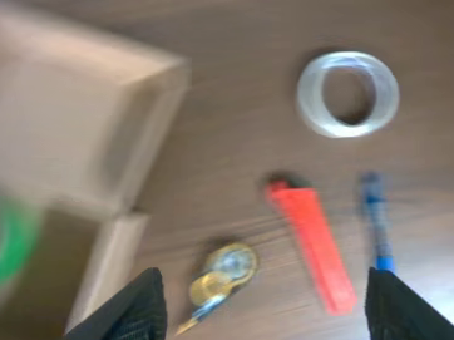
Q1. Assess: is the white tape roll at (x=354, y=60) too wide for a finger spread of 70 millimetres? True or false?
A1. true

Q2. In which direction, left or right, would the white tape roll at (x=354, y=60) need to slide to be horizontally centred in this wrist-camera image?
A2. left

Q3. Hey, the place where the red box cutter at (x=292, y=197) is: how would the white tape roll at (x=354, y=60) have to move to get there, in the camera's left/right, up/down and forward/back?
A3. left 71 millimetres, down 148 millimetres, back 38 millimetres

